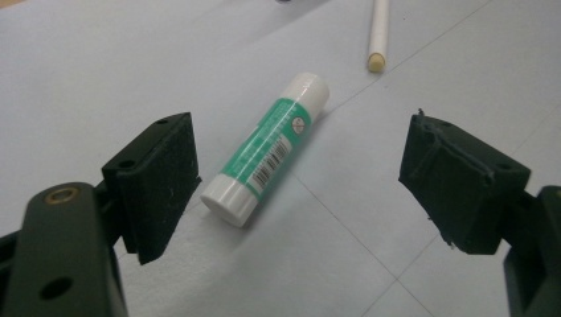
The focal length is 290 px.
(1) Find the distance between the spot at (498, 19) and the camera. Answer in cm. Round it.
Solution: 24 cm
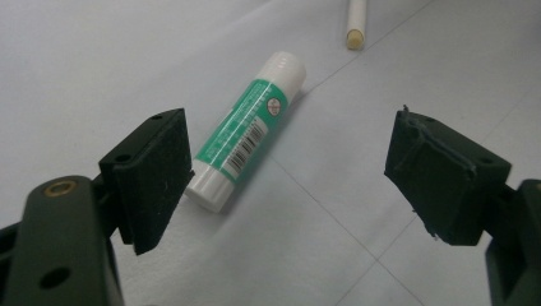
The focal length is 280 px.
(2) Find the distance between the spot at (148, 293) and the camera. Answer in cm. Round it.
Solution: 12 cm
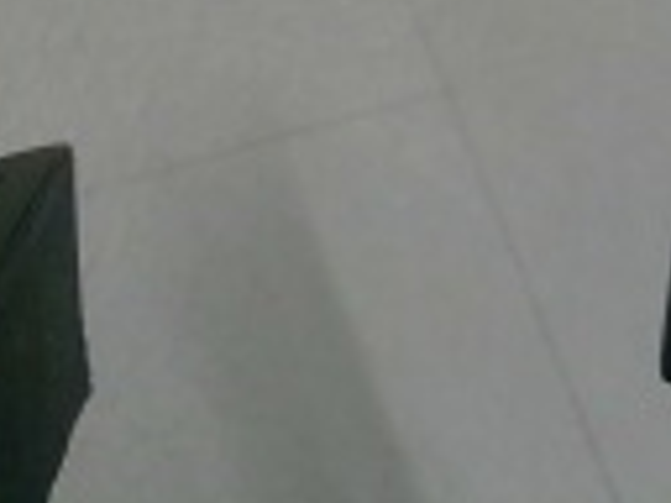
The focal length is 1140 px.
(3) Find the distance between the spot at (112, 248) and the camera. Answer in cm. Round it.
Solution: 16 cm
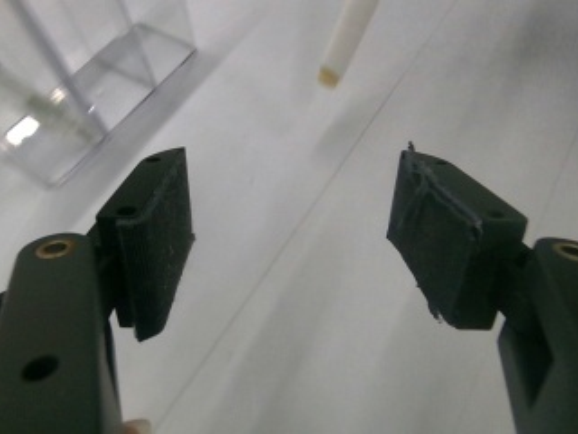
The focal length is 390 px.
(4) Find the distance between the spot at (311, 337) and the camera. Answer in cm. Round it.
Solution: 16 cm
